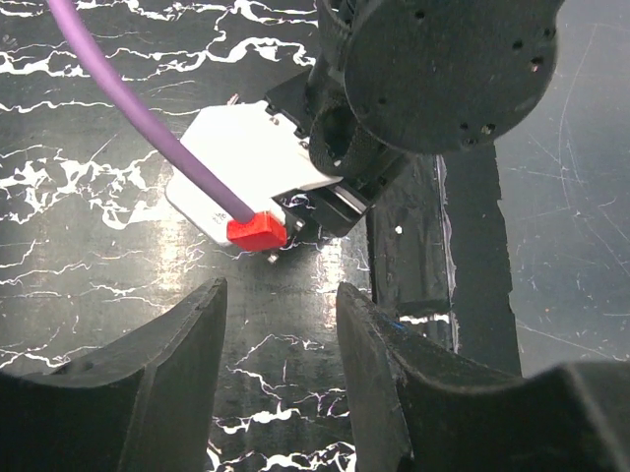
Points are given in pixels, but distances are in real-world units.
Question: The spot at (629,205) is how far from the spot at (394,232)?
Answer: About 0.226 m.

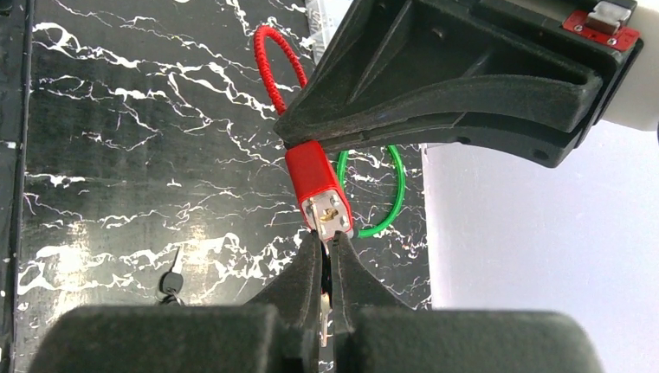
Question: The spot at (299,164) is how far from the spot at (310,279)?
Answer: About 0.072 m.

